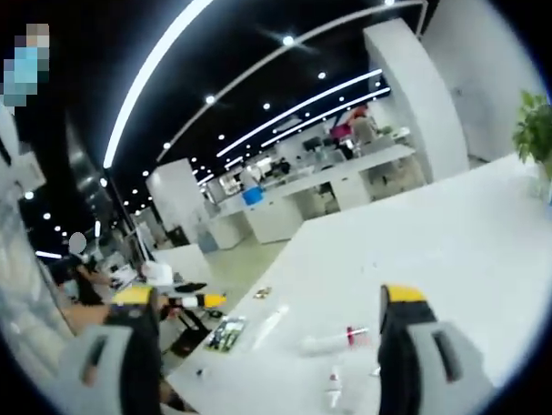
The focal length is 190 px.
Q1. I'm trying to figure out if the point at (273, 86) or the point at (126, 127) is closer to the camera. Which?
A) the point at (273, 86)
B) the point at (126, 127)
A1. B)

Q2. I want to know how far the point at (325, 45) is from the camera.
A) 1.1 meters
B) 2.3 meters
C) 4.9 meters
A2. B)

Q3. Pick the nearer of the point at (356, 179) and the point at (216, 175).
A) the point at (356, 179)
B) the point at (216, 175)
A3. A)

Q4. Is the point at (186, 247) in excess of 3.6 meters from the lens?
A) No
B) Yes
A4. A)

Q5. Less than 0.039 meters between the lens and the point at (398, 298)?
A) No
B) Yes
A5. A)

